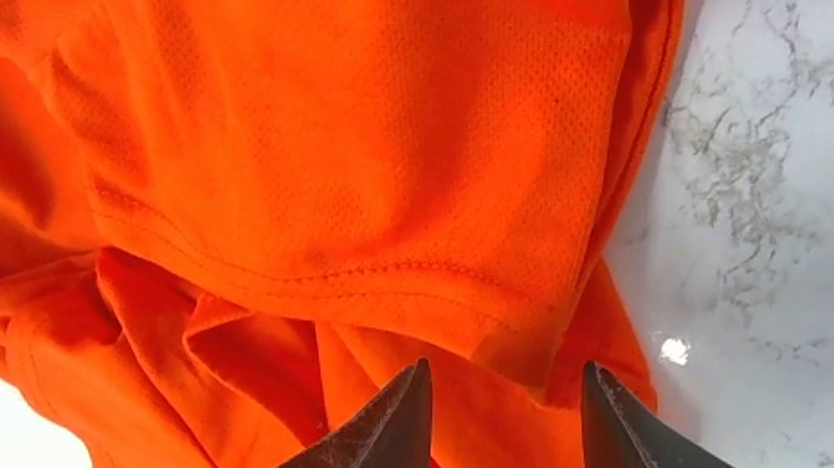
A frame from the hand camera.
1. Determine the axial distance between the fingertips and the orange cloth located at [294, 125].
6 centimeters
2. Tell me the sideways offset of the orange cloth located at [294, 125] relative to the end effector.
left by 5 centimeters
